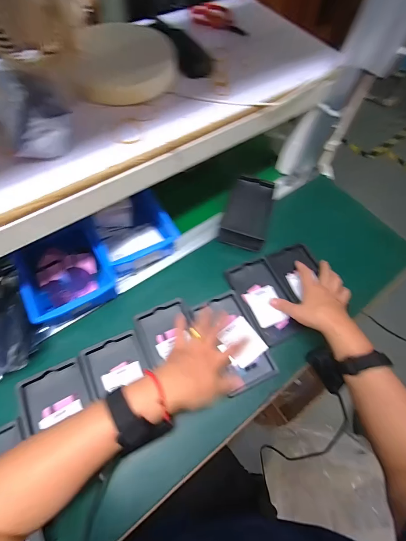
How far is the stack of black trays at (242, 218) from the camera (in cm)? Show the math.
Edges: (258, 178), (239, 248)
True size ≈ 15.3 cm
Size in the image = √((258 − 239)² + (248 − 178)²) = 73 px
Focal length ≈ 270 px
Distance = focal length × true size ÷ size in the image = 270 × 15.3 ÷ 73 = 56.6 cm
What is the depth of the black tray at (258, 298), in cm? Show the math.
Edges: (243, 264), (289, 336)
True size ≈ 16.0 cm
Size in the image = √((289 − 243)² + (336 − 264)²) = 85 px
Distance = focal length × true size ÷ size in the image = 270 × 16.0 ÷ 85 = 50.8 cm
